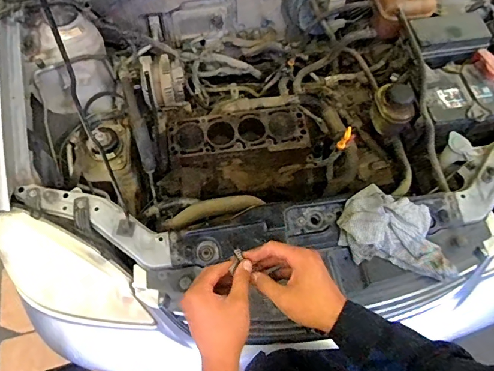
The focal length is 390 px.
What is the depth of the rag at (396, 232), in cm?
83.9
